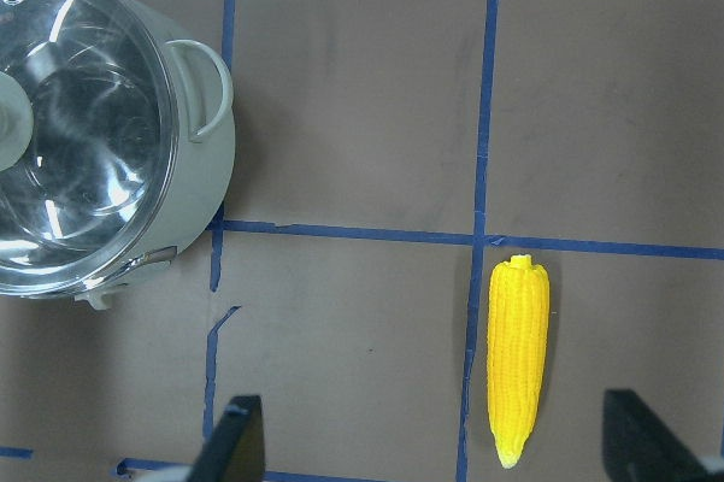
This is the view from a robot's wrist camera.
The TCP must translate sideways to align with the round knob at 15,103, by 255 millimetres to the left.
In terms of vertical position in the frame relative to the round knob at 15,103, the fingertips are further down.
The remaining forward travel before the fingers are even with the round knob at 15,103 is 208 millimetres.
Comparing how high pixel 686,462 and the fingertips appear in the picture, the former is lower.
